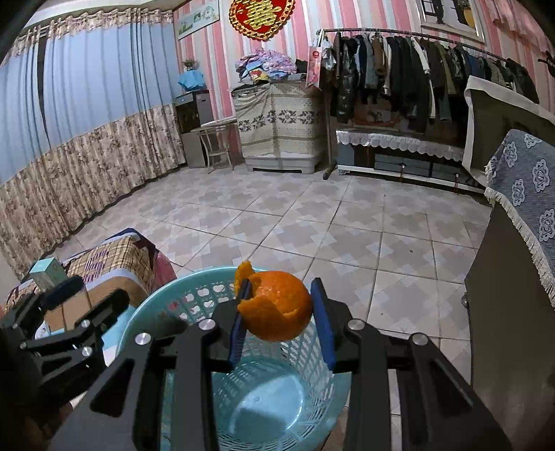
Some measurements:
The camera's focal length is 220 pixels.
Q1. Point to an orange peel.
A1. (x=280, y=310)

